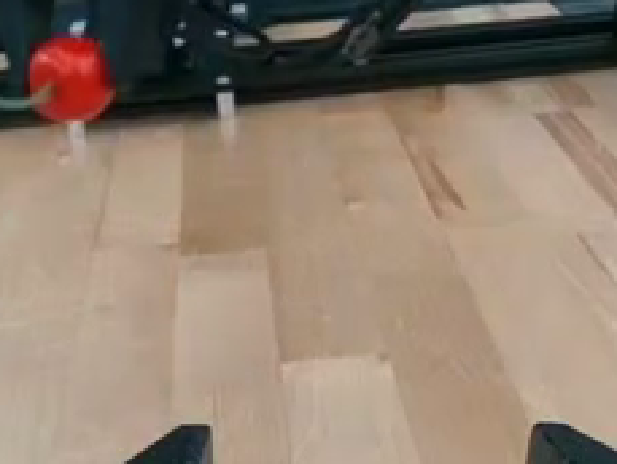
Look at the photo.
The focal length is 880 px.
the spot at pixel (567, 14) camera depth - 70.1 centimeters.
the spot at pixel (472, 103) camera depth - 62.0 centimeters.
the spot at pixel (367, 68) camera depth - 64.7 centimeters.
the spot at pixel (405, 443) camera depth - 33.2 centimeters.
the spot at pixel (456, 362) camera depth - 37.4 centimeters.
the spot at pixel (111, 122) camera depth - 63.3 centimeters.
